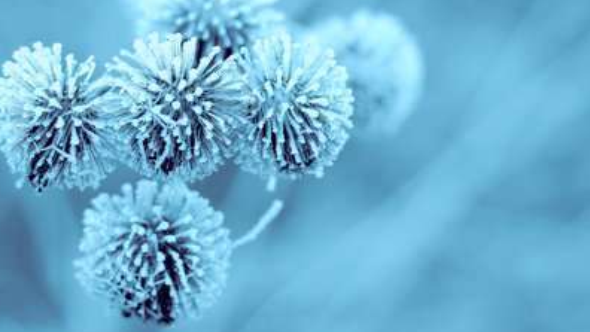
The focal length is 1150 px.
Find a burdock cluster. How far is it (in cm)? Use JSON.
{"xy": [195, 118], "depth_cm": 17.9}
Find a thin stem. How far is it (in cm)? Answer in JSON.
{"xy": [261, 224], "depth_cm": 20.7}
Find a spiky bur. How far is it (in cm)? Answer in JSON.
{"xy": [154, 252], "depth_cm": 19.1}
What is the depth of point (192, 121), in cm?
17.9
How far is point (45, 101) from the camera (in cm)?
17.9
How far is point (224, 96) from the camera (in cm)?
17.9
